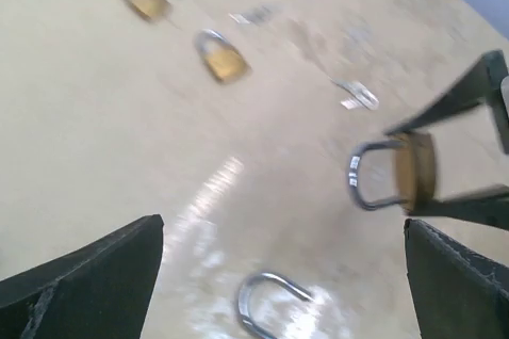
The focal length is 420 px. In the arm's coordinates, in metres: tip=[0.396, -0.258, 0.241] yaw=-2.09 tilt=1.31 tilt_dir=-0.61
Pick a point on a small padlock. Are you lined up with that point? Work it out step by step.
Small padlock: at (224, 60)
Where the gripper would land if lowered vertically: (198, 302)
Gap right in the picture ≈ -0.001 m
Gap up in the picture ≈ 0.234 m
Picture right, in the arm's axes = (cos(yaw), sin(yaw)) = (cos(-2.09), sin(-2.09)) = (-0.496, -0.868)
Picture up, in the arm's axes = (-sin(yaw), cos(yaw)) = (0.868, -0.496)
Move = gap right × picture right + gap up × picture up = -0.001 × (-0.496, -0.868) + 0.234 × (0.868, -0.496) = (0.204, -0.115) m
Goal = tip + move = (0.396, -0.258) + (0.204, -0.115) = (0.600, -0.373) m
Distance to move = √(0.204² + (-0.115)²) = 0.234 m
Lined up (within 0.02 m)? 0.234 ≥ 0.02, so no
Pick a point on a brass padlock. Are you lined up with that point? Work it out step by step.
Brass padlock: at (415, 164)
Where the gripper would land if lowered vertically: (198, 302)
Gap right in the picture ≈ 0.129 m
Gap up in the picture ≈ 0.086 m
Picture right, in the arm's axes = (cos(yaw), sin(yaw)) = (cos(-2.09), sin(-2.09)) = (-0.496, -0.868)
Picture up, in the arm's axes = (-sin(yaw), cos(yaw)) = (0.868, -0.496)
Move = gap right × picture right + gap up × picture up = 0.129 × (-0.496, -0.868) + 0.086 × (0.868, -0.496) = (0.011, -0.155) m
Goal = tip + move = (0.396, -0.258) + (0.011, -0.155) = (0.407, -0.413) m
Distance to move = √(0.011² + (-0.155)²) = 0.155 m
Lined up (within 0.02 m)? 0.155 ≥ 0.02, so no
